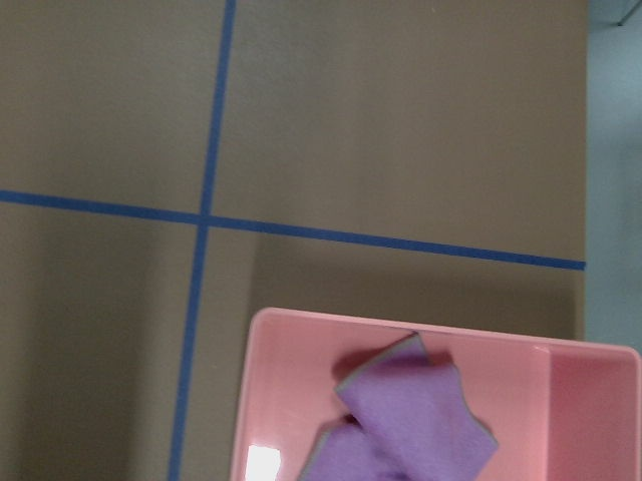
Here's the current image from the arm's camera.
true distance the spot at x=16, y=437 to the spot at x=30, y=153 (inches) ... 9.6
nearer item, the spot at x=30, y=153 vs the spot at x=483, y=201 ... spot at x=30, y=153
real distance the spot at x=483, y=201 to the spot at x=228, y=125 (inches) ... 10.7
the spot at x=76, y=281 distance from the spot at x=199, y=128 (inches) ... 6.9
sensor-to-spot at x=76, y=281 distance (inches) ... 16.0
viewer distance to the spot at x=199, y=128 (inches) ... 17.4
